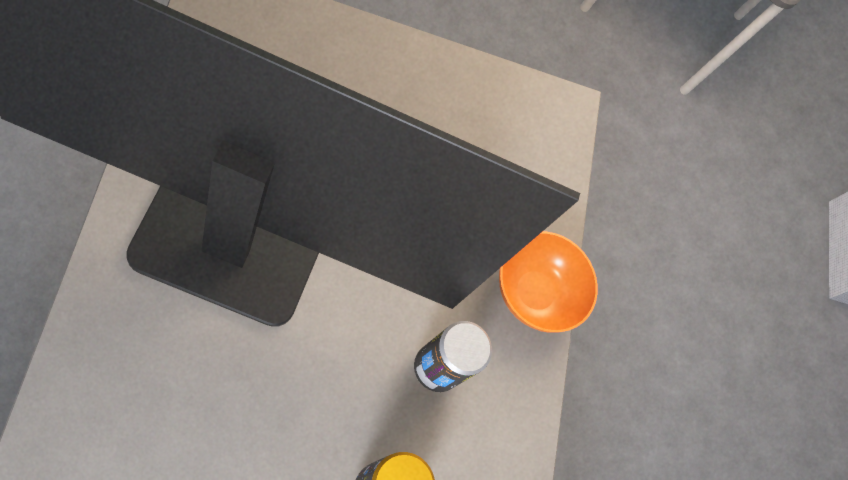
Which one is closer to the lens, the can @ [453, 356] or the monitor @ [260, 127], in this image?
[a] the can
[b] the monitor

b

Which one is closer to the lens, the bowl @ [549, 284] or the point at [70, 222], in this image?
[a] the point at [70, 222]
[b] the bowl @ [549, 284]

b

Which one is closer to the lens, the point at [405, 458] or the point at [503, 453], in this image?
[a] the point at [503, 453]
[b] the point at [405, 458]

b

